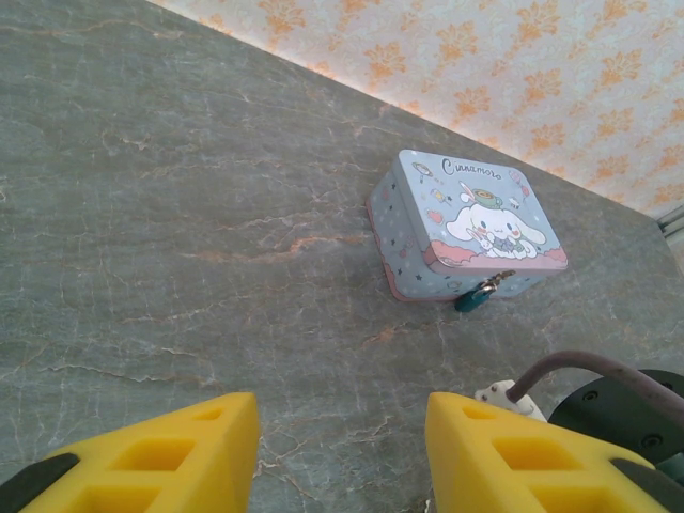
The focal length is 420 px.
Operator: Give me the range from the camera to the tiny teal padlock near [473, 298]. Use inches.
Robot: 16.2 inches
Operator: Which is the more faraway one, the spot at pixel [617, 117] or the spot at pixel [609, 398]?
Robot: The spot at pixel [617, 117]
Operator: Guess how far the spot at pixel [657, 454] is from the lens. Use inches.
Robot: 5.4 inches
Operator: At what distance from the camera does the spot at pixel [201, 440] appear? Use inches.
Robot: 2.7 inches
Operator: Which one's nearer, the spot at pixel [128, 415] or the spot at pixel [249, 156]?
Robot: The spot at pixel [128, 415]
